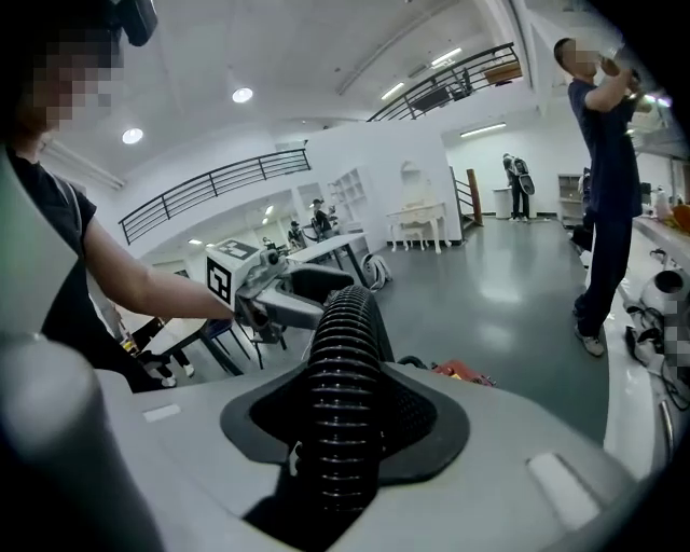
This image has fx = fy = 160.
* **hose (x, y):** (343,367)
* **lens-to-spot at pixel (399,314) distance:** 146 centimetres
